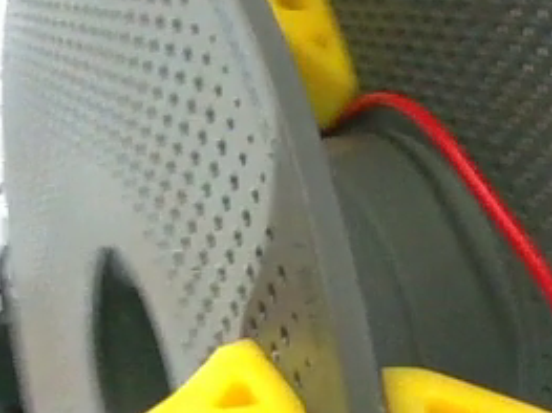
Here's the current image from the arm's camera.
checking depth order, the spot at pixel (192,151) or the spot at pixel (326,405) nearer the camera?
It looks like the spot at pixel (326,405) is nearer.
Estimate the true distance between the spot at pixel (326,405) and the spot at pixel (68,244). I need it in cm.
Somewhere around 9.4 cm.
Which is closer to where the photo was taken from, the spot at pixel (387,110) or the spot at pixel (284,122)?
That's the spot at pixel (284,122).
